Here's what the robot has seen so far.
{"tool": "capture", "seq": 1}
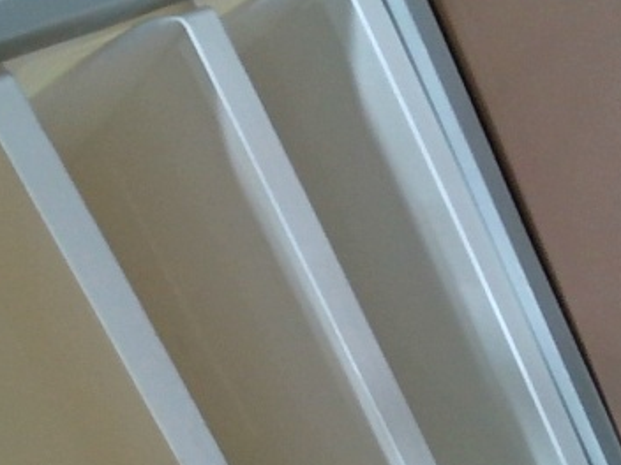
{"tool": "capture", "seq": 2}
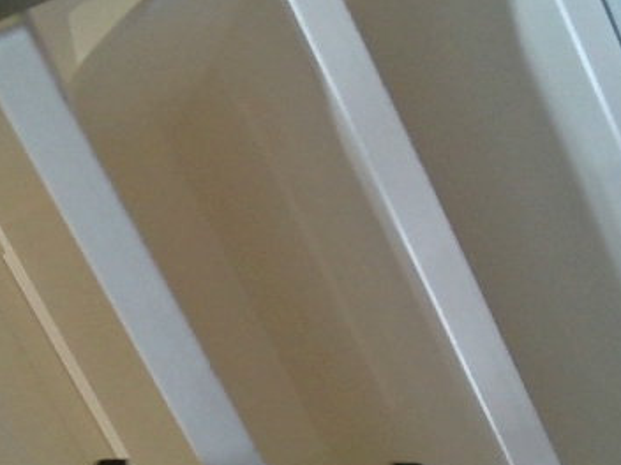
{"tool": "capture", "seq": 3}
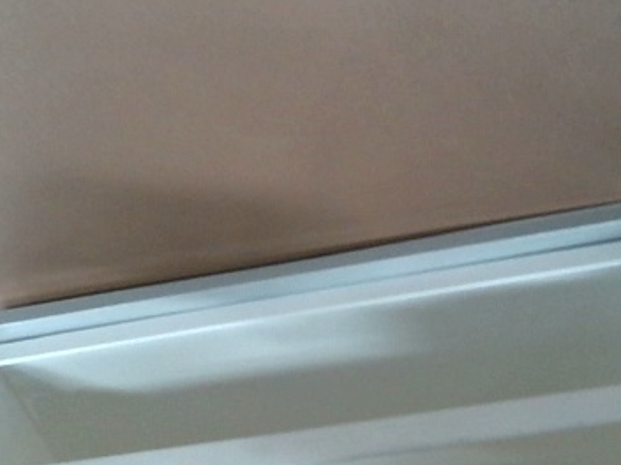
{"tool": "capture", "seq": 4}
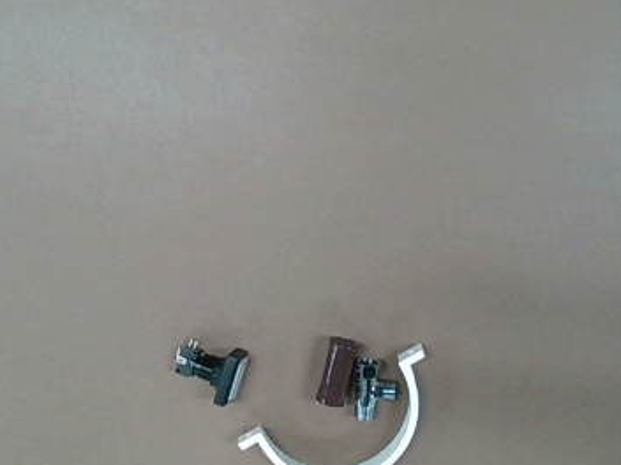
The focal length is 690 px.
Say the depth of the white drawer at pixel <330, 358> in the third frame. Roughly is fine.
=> 26 centimeters
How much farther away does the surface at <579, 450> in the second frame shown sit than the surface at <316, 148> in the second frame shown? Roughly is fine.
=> 9 centimeters
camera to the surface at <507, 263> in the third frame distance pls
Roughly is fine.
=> 24 centimeters
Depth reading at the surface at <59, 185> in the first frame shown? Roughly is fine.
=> 18 centimeters
